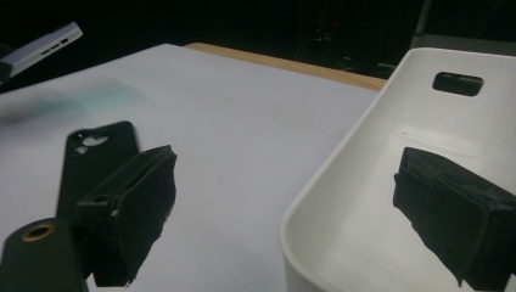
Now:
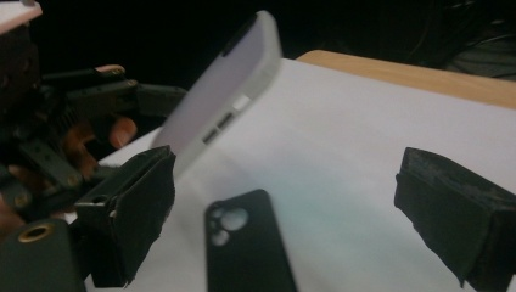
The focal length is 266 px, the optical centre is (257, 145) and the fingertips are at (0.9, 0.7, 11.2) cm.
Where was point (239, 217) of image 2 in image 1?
[100, 138]
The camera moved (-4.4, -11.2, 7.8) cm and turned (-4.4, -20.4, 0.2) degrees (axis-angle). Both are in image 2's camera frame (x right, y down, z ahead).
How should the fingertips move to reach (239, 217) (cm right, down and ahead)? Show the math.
In image 1: (100, 138)
Lens distortion: small
Corrected for the turn = (100, 138) rotated by (4.4, 20.4, -0.2) degrees = (209, 120)
Shift in y = 120 - 217 = -97 px
Pixels from centre = 120 - 145 = -25 px
Depth = (focal length * move down - pixels from centre * move ahead) / shift = (266 * (-11.2) - (-25) * 7.8) / (-97) = (-2979.2 - (-195)) / (-97) = -2784.2 / (-97) = 28.7 cm
Right of the camera = (x - centre x) * depth / focal length = (239 - 257) * 28.7 / 266 = -1.9 cm
Down from the camera = (y - centre y) * depth / focal length = (217 - 145) * 28.7 / 266 = 7.8 cm
From the fingertips = (right, down, depth) - fingertips = (-1.9, 7.8, 28.7) - (0.9, 0.7, 11.2) = (-2.8, 7.1, 17.5) cm
Between the fingers? no
